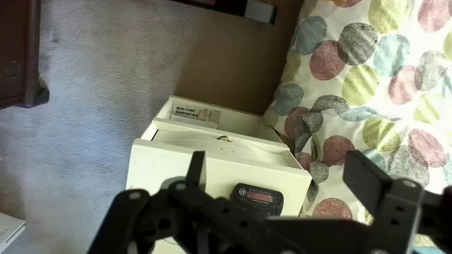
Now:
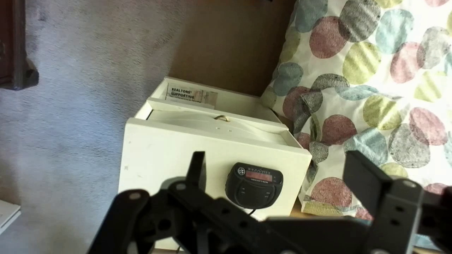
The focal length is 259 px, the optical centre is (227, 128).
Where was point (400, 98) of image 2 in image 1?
[399, 120]
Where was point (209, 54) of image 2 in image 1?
[213, 74]
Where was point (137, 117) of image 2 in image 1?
[143, 138]
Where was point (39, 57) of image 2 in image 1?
[50, 76]
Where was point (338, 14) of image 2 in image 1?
[337, 39]
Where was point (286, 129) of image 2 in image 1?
[287, 149]
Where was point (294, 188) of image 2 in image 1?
[295, 209]
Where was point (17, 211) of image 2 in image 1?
[21, 226]
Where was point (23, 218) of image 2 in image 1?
[27, 234]
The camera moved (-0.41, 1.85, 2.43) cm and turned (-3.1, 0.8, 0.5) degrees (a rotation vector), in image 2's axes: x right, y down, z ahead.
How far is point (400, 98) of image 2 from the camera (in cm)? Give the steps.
In image 1: (399, 120)
Lens distortion: small
Without the rotation = (399, 120) rotated by (3.1, -0.8, -0.5) degrees = (394, 105)
Shift in y = 105 - 98 = 7 px, too small to triangulate
Depth by eye ~ 84.2 cm
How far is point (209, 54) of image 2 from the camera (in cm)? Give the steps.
In image 1: (213, 74)
Lens distortion: small
Without the rotation = (213, 74) rotated by (3.1, -0.8, -0.5) degrees = (209, 59)
Shift in y = 59 - 54 = 5 px, too small to triangulate
Depth by eye ~ 119.9 cm
